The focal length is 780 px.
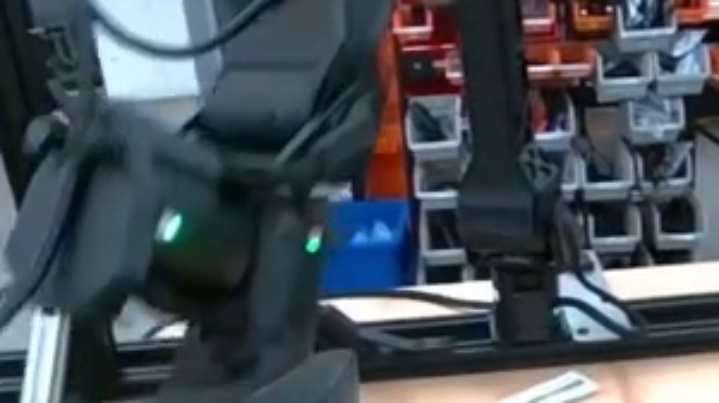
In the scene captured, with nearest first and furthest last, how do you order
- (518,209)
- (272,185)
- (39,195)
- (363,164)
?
(39,195)
(272,185)
(363,164)
(518,209)

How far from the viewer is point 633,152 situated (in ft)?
7.167

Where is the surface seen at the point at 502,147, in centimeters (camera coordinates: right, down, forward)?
(10.6, -3.9, 56.3)

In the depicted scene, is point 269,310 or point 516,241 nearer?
point 269,310

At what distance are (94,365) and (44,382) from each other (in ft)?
0.183

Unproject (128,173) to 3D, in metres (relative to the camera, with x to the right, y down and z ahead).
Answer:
(-0.079, -0.009, 0.286)

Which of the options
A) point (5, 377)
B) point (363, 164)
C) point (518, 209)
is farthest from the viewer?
point (5, 377)

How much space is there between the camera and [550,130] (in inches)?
87.03

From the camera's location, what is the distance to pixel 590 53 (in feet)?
6.949

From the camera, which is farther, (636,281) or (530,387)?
(636,281)

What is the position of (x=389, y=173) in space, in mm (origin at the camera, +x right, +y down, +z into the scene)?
(112, -93, 2702)

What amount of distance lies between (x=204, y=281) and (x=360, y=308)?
47.1cm

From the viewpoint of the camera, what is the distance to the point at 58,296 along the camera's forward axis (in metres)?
0.285

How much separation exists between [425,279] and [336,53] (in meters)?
2.029

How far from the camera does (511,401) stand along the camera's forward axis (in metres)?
0.571

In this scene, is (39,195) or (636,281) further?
(636,281)

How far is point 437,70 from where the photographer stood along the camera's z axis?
2.276 meters

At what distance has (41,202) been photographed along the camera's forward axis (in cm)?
30.1

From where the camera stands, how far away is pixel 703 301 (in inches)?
25.58

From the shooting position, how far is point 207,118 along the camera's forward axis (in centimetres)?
36.3

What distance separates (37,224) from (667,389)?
45.6 centimetres

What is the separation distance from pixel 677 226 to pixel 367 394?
1882 mm

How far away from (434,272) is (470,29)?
1837 mm
